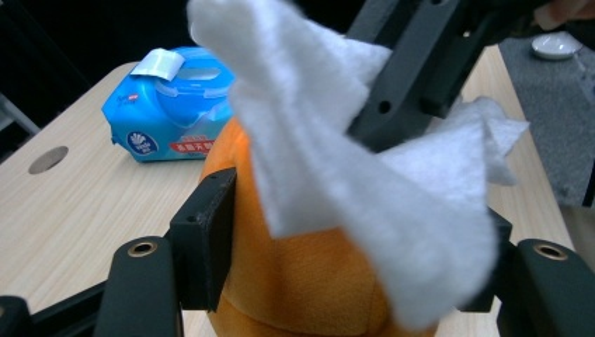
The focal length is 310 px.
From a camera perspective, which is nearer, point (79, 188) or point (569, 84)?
point (79, 188)

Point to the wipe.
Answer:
(330,162)

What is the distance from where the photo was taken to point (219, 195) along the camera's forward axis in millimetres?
78

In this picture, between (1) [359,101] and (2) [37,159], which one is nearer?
(1) [359,101]

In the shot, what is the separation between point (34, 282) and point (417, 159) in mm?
317

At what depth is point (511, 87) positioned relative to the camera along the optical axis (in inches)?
10.83

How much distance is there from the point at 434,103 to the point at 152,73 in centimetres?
28.9

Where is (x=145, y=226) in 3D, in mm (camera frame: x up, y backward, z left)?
(-50, -262, 132)

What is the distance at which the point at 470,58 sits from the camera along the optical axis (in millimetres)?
71

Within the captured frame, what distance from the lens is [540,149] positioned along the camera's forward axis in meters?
0.995

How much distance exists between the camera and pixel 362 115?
6.9cm

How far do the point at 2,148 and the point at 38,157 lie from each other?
1.566 metres

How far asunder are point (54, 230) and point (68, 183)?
6.9 cm

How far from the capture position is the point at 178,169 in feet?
1.002

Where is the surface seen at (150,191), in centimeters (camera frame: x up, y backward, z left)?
(-2.2, -29.2, 14.1)

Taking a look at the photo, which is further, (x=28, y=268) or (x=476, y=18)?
(x=28, y=268)

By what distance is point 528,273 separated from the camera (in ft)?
0.202

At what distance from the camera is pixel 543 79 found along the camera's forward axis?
1.207 metres
